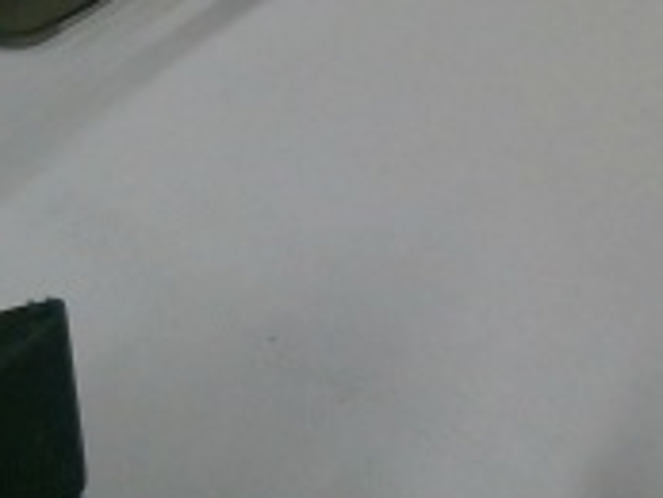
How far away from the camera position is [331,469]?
14.0 centimetres

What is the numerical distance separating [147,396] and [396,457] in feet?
0.147

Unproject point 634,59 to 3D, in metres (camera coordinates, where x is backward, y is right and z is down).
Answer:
(-0.223, 0.083, -0.052)

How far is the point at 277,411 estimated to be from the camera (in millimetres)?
147

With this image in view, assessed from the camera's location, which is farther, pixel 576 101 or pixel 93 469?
pixel 576 101

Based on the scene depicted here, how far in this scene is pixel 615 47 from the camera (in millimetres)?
226

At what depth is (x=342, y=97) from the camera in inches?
8.06

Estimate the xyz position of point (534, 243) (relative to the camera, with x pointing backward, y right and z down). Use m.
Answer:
(-0.177, 0.044, -0.001)

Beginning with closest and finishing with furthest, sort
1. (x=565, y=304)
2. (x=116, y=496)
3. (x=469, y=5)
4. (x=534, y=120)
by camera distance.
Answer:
(x=116, y=496)
(x=565, y=304)
(x=534, y=120)
(x=469, y=5)

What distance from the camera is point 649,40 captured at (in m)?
0.229

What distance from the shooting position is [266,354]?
0.509 ft

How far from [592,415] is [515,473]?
2.0 centimetres

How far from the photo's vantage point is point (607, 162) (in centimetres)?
19.4

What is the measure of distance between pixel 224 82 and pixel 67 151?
0.041m

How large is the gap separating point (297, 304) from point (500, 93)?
8.4 cm

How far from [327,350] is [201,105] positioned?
0.244 feet

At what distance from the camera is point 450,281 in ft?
0.553

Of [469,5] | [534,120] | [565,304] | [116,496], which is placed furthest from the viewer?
[469,5]

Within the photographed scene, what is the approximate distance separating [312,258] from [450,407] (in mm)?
43

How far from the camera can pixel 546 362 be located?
0.156 m

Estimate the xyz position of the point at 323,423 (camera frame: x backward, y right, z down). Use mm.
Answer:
(-146, -1, 31)

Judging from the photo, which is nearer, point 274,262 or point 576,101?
point 274,262

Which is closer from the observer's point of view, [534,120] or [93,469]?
[93,469]
